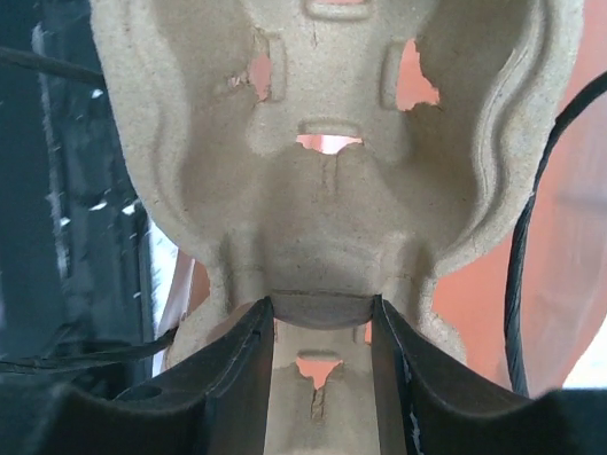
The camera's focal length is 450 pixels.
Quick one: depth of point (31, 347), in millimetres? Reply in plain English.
The range from the camera to point (31, 347) is 413 mm.

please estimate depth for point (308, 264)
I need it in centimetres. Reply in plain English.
From the viewpoint of this photo, point (308, 264) is 13.4 cm away.

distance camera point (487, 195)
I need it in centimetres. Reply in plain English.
The distance between the lens and point (487, 195) is 11.6 cm.

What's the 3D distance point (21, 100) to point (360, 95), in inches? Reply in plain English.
From point (21, 100) to point (360, 95) it is 13.8 in.

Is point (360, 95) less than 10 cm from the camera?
no

